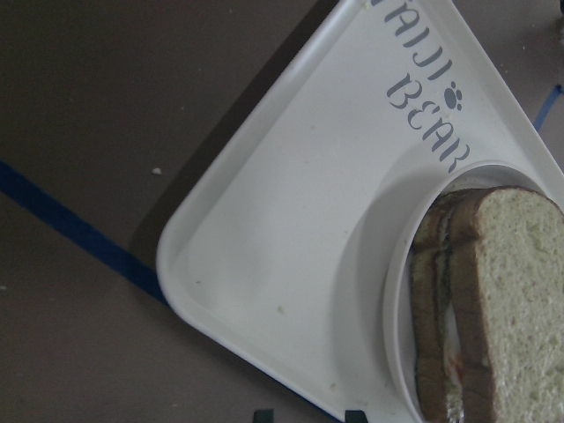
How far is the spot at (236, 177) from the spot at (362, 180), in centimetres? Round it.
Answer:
8 cm
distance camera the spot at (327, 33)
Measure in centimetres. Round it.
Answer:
24 cm
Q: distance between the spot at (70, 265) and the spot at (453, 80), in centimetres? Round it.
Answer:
27 cm
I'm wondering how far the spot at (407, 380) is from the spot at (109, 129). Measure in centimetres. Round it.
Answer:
23 cm
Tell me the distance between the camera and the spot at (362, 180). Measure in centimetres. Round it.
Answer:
25 cm
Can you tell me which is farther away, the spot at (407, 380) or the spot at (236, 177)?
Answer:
the spot at (407, 380)
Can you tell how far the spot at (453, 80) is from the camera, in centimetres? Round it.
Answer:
30 cm
